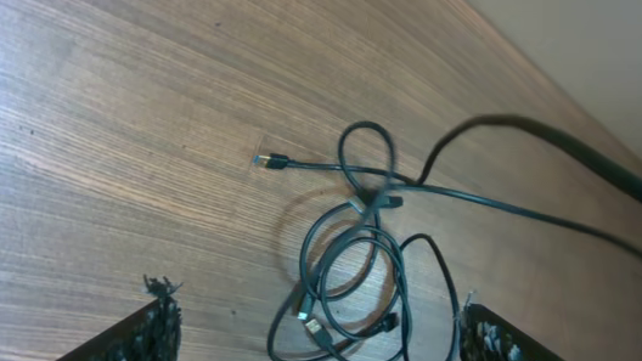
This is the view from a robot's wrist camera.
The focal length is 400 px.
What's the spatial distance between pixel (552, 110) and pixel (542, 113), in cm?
2.8 cm
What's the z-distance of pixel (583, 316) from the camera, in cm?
66.2 cm
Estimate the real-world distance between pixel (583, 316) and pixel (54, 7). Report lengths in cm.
82.8 cm
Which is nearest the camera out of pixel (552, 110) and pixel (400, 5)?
pixel (400, 5)
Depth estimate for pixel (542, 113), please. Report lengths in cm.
60.6 cm
